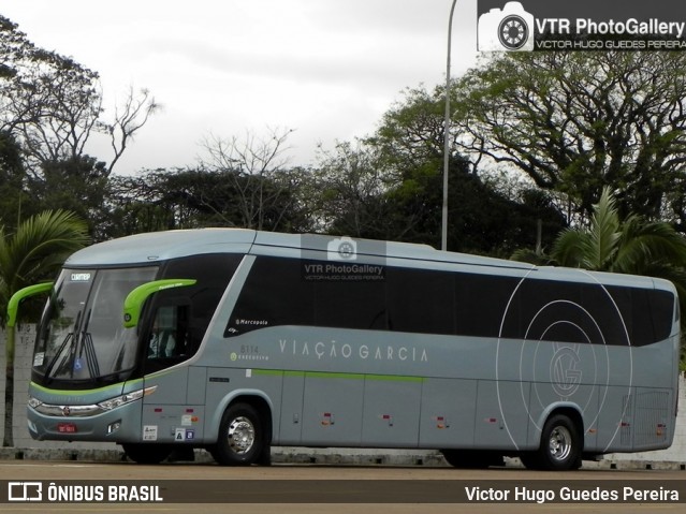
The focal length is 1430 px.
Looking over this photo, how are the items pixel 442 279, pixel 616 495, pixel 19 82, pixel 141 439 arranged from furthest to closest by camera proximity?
pixel 19 82 → pixel 442 279 → pixel 141 439 → pixel 616 495

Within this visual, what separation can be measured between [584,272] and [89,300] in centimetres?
936

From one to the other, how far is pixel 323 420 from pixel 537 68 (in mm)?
42277

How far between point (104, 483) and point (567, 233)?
20153mm

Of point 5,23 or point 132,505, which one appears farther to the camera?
point 5,23

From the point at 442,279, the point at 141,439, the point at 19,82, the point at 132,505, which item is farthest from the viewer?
the point at 19,82

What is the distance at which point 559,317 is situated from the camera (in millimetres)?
23952

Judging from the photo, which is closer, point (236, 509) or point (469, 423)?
point (236, 509)

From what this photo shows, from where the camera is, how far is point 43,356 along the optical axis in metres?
19.6

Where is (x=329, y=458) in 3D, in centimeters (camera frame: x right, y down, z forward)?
(-25, 357, 2528)

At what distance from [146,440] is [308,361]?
9.54 feet

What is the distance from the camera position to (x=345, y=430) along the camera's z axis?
69.3ft

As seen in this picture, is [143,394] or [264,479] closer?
[264,479]

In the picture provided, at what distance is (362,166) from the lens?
63656mm

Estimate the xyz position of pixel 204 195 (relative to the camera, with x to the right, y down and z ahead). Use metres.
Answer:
(-6.20, -2.74, 63.97)

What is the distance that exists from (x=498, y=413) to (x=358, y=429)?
9.81 feet

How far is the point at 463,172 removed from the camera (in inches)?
2532

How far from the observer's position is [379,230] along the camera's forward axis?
60.9 meters

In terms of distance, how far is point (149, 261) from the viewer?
63.4 feet

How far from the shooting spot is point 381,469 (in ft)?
69.4

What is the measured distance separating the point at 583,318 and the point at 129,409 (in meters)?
8.91

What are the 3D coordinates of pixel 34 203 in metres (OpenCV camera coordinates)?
(-12.90, -2.25, 59.82)

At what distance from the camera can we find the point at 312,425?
20.8m
